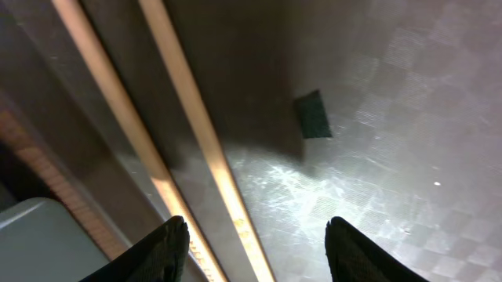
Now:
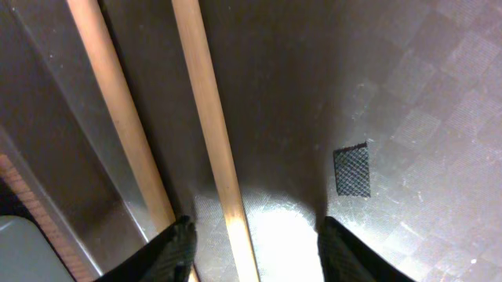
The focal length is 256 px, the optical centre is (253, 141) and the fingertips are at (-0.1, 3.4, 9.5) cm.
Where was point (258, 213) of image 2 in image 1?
[241, 165]
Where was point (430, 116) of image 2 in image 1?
[367, 57]
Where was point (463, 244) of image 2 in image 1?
[424, 169]
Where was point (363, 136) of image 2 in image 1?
[315, 84]
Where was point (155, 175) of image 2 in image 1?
[147, 140]
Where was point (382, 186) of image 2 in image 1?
[341, 125]
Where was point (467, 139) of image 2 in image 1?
[404, 72]
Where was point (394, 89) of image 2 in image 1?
[332, 39]
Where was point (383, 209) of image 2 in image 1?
[347, 147]
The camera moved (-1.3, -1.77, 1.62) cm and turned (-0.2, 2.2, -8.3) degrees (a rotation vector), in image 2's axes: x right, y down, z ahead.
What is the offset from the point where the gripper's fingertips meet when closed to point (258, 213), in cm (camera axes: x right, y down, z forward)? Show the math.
Match in image 1: (241, 165)
Lens distortion: small
With the camera's turn undone = (241, 165) rotated by (0.2, -2.2, 8.3) degrees = (228, 161)
Shift in y = 161 - 213 = -52 px
Pixels from centre = 161 - 141 = 20 px
Depth = (focal length × move down - pixels from centre × move ahead) / shift = (256 × (-1.77) - 20 × 1.62) / (-52) = (-453.12 - 32.4) / (-52) = -485.52 / (-52) = 9.3 cm
Right of the camera = (x - centre x) × depth / focal length = (258 - 253) × 9.3 / 256 = 0.2 cm
Down from the camera = (y - centre y) × depth / focal length = (213 - 141) × 9.3 / 256 = 2.6 cm
From the fingertips = (right, down, depth) - fingertips = (0.2, 2.6, 9.3) - (-0.1, 3.4, 9.5) = (0.3, -0.8, -0.2) cm
Between the fingers? yes
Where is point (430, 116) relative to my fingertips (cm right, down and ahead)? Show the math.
Match in image 1: (367, 57)
Lens distortion: small
With the camera's turn undone = (367, 57) rotated by (0.2, -2.2, 8.3) degrees = (366, 74)
Shift in x = 366 - 430 = -64 px
Pixels from centre = 366 - 253 = 113 px
Depth = (focal length × move right - pixels from centre × move ahead) / shift = (256 × (-1.3) - 113 × 1.62) / (-64) = (-332.8 - 183.06) / (-64) = -515.86 / (-64) = 8.1 cm
Right of the camera = (x - centre x) × depth / focal length = (430 - 253) × 8.1 / 256 = 5.6 cm
Down from the camera = (y - centre y) × depth / focal length = (116 - 141) × 8.1 / 256 = -0.8 cm
From the fingertips = (right, down, depth) - fingertips = (5.6, -0.8, 8.1) - (-0.1, 3.4, 9.5) = (5.7, -4.2, -1.4) cm
Between the fingers? no
